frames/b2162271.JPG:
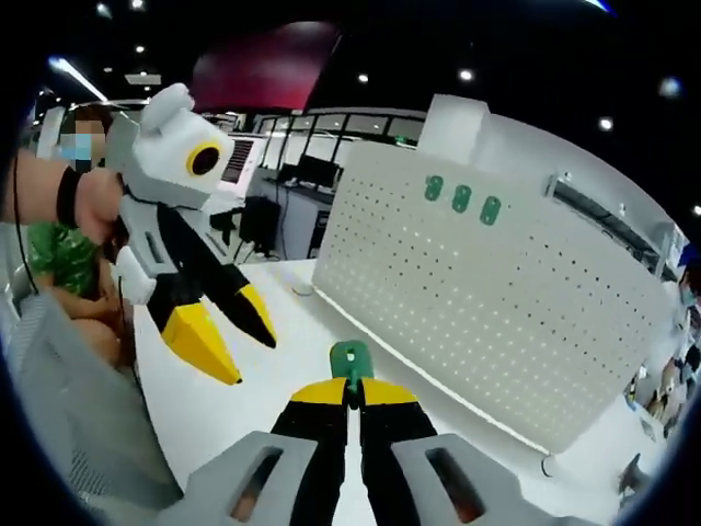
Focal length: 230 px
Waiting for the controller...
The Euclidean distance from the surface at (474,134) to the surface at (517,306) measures two hundred sixty centimetres.
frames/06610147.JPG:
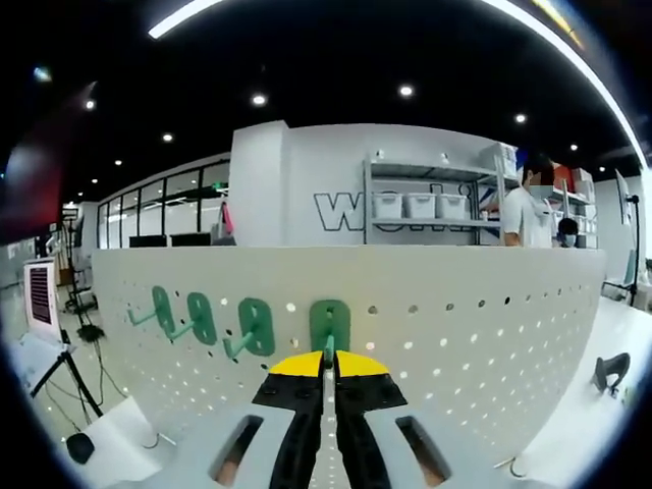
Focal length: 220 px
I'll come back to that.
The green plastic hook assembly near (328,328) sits thirteen centimetres from the camera.
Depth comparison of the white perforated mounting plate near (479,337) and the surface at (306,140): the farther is the surface at (306,140).
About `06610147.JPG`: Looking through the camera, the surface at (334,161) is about two hundred forty-nine centimetres away.
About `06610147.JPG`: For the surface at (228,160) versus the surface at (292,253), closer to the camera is the surface at (292,253).
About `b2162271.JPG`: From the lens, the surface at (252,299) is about sixteen centimetres away.
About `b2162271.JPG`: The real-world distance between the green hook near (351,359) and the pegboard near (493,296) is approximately twenty-eight centimetres.
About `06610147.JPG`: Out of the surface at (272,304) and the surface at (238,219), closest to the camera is the surface at (272,304).
